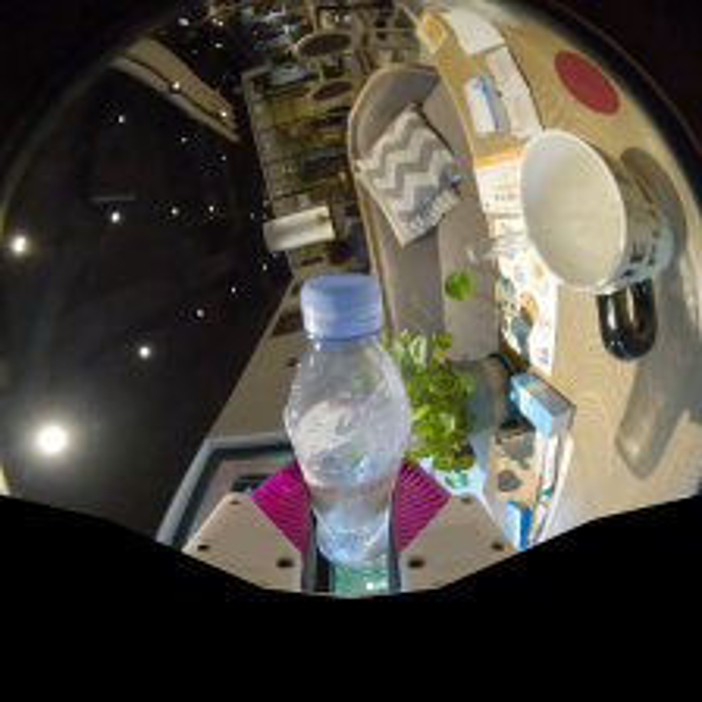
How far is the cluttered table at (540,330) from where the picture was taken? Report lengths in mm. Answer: ~314 millimetres
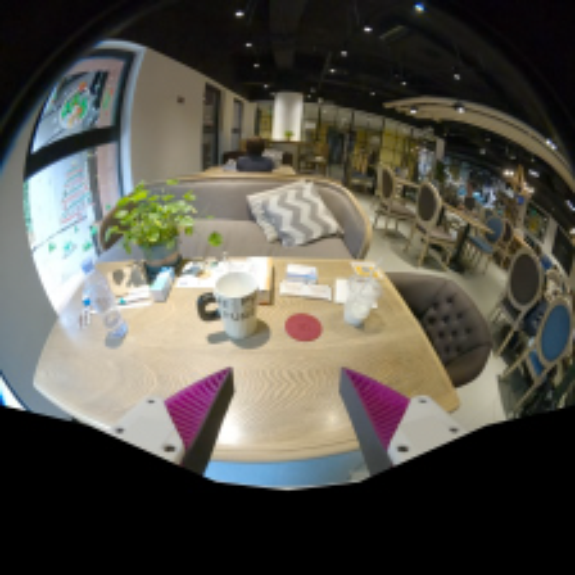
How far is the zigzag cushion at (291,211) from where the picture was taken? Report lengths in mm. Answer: ~1348 millimetres
